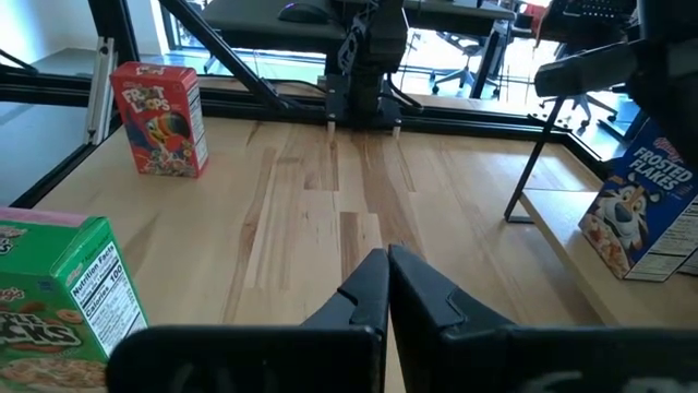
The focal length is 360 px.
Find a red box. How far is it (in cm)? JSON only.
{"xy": [156, 88], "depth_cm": 36.4}
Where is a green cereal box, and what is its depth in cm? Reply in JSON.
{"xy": [71, 311], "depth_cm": 17.5}
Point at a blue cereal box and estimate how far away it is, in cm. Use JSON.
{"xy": [638, 224], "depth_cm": 29.3}
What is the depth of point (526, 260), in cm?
37.7
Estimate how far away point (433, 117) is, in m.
0.633
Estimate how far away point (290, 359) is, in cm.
3.6
